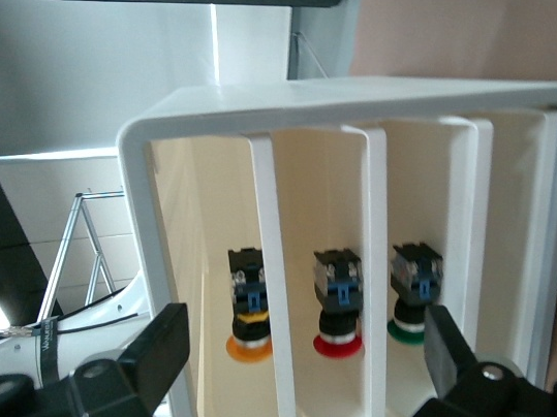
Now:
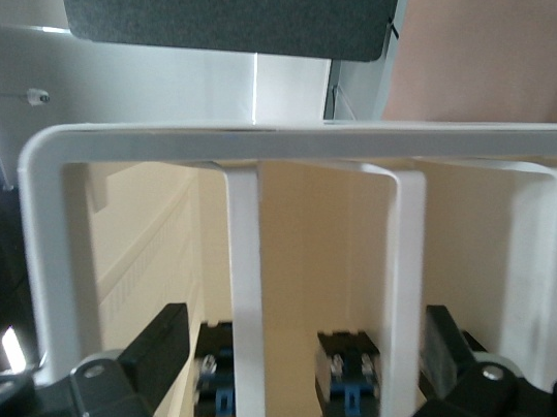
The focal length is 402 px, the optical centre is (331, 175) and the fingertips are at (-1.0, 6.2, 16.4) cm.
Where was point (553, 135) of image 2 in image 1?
[472, 97]
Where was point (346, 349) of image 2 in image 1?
[337, 260]
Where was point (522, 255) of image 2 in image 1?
[456, 183]
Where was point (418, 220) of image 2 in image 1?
[381, 164]
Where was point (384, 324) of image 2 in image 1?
[363, 243]
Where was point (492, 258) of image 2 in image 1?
[437, 187]
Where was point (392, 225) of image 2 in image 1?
[364, 172]
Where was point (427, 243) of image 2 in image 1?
[390, 182]
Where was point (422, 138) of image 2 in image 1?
[383, 105]
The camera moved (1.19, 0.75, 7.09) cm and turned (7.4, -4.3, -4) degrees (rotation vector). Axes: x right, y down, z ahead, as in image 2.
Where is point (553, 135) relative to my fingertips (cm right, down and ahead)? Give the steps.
Match in image 1: (472, 97)
Lens distortion: small
Without the rotation = (472, 97) rotated by (-7.4, 4.3, 4) degrees = (508, 159)
Shift in x = 508 − 553 = -45 px
Pixels from centre = 508 − 331 = 177 px
Depth = (focal length × move right − pixels from centre × move ahead) / shift = (402 × 1.19 − 177 × 7.09) / (-45) = (478.38 − 1254.93) / (-45) = -776.55 / (-45) = 17.3 cm
Right of the camera = (x − centre x) × depth / focal length = (553 − 331) × 17.3 / 402 = 9.6 cm
Down from the camera = (y − centre y) × depth / focal length = (135 − 175) × 17.3 / 402 = -1.7 cm
Offset = (right, down, depth) − fingertips = (9.6, -1.7, 17.3) − (-1.0, 6.2, 16.4) = (10.6, -7.9, 0.9) cm
Would the fingertips close on that exact spot? no
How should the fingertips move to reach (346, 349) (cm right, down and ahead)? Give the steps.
Match in image 1: (337, 260)
Lens distortion: small
Without the rotation = (337, 260) rotated by (-7.4, 4.3, 4) degrees = (360, 318)
Shift in y = 318 − 349 = -31 px
Pixels from centre = 318 − 175 = 143 px
Depth = (focal length × move down − pixels from centre × move ahead) / shift = (402 × 0.75 − 143 × 7.09) / (-31) = (301.5 − 1013.87) / (-31) = -712.37 / (-31) = 23.0 cm
Right of the camera = (x − centre x) × depth / focal length = (346 − 331) × 23.0 / 402 = 0.9 cm
Down from the camera = (y − centre y) × depth / focal length = (349 − 175) × 23.0 / 402 = 10.0 cm
Offset = (right, down, depth) − fingertips = (0.9, 10.0, 23.0) − (-1.0, 6.2, 16.4) = (1.9, 3.8, 6.6) cm
Would the fingertips close on that exact spot? no
